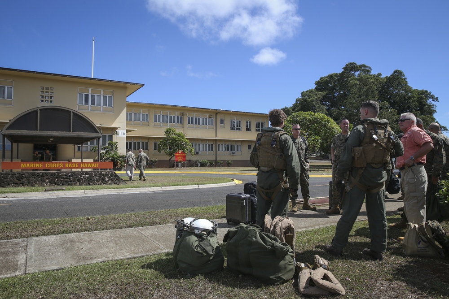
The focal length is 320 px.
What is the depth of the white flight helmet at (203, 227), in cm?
394.3
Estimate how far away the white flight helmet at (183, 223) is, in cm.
403.9
